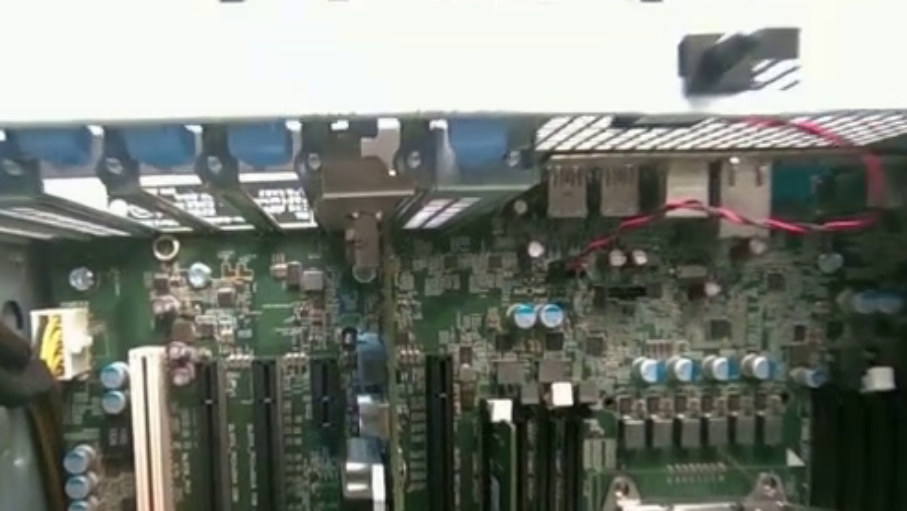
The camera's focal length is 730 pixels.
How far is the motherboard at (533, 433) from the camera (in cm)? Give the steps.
True size: about 27.4 cm
Edges: (67, 433), (813, 433)
Size in the image = 813 - 67 = 746 px
Depth = focal length * true size / size in the image = 730 * 27.4 / 746 = 26.8 cm
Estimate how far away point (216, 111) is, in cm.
10.7
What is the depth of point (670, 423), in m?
0.262
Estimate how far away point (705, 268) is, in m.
0.259
